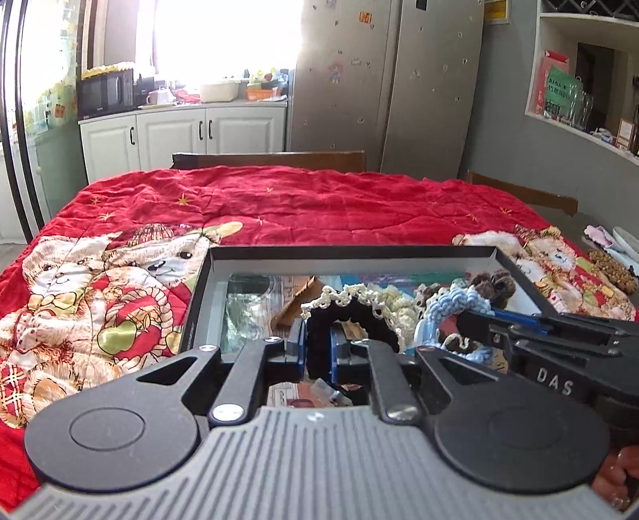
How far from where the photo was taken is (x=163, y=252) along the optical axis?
11.83 inches

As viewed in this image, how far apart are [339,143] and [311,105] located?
0.219 metres

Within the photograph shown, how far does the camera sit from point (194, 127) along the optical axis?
146.4cm

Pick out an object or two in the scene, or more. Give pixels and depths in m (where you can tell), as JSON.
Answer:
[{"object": "blue hair tie", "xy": [452, 308]}, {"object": "shallow black box", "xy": [352, 254], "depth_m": 0.283}, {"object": "plate", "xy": [625, 240]}, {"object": "red bear-print cloth", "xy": [280, 208], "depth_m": 0.410}]

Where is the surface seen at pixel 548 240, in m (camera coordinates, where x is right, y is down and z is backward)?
(0.417, -0.032, -0.426)

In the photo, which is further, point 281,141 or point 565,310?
point 281,141

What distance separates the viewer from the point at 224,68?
1.632 metres

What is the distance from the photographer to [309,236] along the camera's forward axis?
1.171 feet

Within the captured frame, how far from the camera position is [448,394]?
64 mm

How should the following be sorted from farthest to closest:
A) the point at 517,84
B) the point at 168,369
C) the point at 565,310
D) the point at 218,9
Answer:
1. the point at 218,9
2. the point at 517,84
3. the point at 565,310
4. the point at 168,369

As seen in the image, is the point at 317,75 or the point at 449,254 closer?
the point at 449,254

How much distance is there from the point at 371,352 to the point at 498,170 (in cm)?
147.6

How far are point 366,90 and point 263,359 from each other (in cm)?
135.3

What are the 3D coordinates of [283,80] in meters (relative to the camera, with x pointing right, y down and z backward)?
(-0.213, -1.056, -1.533)

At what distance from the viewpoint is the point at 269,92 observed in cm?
153.7

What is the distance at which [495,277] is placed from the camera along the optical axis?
0.837ft

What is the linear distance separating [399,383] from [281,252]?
0.684 ft

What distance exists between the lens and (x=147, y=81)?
1.395m
